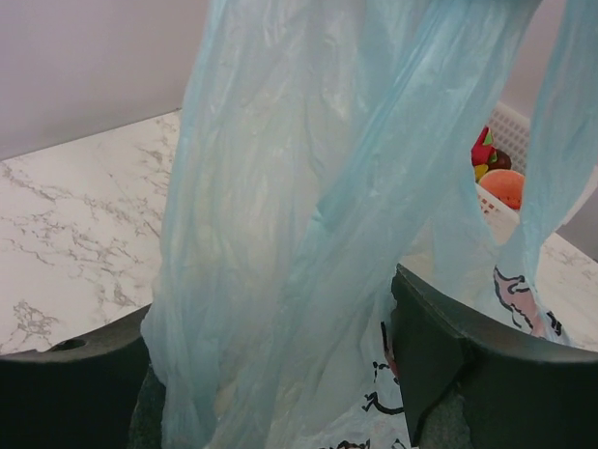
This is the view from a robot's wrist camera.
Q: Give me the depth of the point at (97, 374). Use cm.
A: 5.9 cm.
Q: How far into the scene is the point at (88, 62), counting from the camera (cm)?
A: 51.4 cm.
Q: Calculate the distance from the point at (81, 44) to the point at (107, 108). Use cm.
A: 10.1 cm.
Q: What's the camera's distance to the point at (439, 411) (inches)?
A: 3.4 in.
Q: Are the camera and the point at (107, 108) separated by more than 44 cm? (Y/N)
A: Y.
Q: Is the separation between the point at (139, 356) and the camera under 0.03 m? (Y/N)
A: N.
